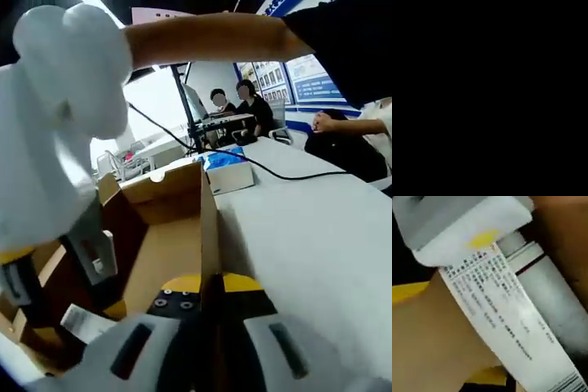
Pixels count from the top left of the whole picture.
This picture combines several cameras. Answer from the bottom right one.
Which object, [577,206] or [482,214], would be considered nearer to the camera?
[482,214]

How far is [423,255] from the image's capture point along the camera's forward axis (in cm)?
4.9

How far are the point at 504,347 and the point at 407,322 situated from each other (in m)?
0.091

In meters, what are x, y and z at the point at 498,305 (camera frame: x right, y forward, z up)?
(0.004, 0.083, -0.005)

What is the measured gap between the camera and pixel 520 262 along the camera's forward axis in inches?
4.58

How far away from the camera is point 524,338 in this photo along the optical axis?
0.279ft

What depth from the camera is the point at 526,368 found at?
86mm

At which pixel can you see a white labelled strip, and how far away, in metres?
(517, 324), 0.084 metres

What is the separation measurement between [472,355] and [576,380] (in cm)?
8.1

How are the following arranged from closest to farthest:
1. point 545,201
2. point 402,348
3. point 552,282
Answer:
point 545,201, point 552,282, point 402,348

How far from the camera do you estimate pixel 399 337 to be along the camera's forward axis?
141mm

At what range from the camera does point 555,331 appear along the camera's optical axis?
121mm

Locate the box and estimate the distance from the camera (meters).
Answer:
(417, 360), 0.142 meters

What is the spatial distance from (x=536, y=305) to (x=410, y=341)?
10.1 cm

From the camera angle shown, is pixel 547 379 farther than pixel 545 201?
Yes

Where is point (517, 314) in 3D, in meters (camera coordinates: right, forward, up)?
(0.012, 0.084, -0.009)

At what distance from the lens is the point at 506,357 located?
0.085 meters

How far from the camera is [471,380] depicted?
9.6 cm

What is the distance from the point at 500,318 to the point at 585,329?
2.86 inches
